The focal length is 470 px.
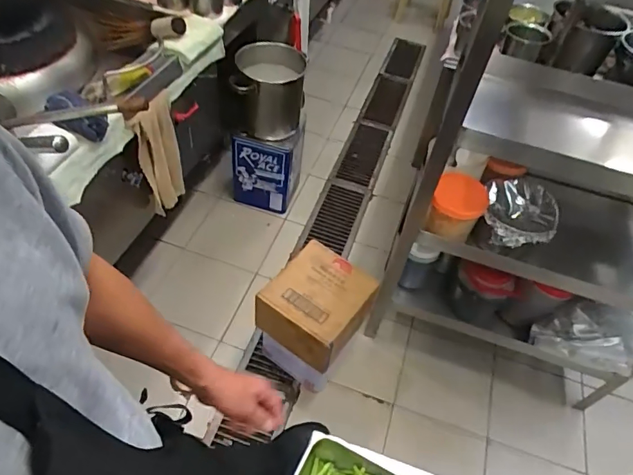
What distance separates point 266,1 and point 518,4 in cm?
81.9

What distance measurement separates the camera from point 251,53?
1.655 metres

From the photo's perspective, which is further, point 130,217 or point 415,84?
point 415,84

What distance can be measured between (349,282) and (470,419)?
1.938 ft

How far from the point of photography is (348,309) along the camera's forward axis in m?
1.252

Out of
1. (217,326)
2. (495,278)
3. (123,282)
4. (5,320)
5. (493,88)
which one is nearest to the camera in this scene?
(5,320)

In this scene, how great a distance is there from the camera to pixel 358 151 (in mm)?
2201

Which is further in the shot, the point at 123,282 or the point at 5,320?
the point at 123,282

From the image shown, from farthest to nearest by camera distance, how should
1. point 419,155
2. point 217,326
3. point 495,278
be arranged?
point 217,326 > point 419,155 > point 495,278

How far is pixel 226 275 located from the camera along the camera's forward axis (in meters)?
1.790

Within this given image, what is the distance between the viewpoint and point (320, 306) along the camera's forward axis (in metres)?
1.287

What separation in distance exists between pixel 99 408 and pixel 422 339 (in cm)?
145.6

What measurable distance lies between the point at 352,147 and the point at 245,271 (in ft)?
2.795

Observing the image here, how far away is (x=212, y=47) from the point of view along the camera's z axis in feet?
4.247

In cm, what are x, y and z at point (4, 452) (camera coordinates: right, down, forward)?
(-15.6, 10.8, 23.4)

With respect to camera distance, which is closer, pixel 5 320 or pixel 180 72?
pixel 5 320

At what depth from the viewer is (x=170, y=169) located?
1.242 metres

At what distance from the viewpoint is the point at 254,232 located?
6.409 feet

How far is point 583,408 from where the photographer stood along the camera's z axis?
1.561 meters

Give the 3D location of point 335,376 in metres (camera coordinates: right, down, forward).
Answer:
(0.063, 0.457, 1.540)

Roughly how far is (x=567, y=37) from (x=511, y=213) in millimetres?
484

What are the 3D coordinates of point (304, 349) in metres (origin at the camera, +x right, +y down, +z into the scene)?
(-0.033, 0.311, 1.299)

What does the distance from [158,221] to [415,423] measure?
3.901 ft
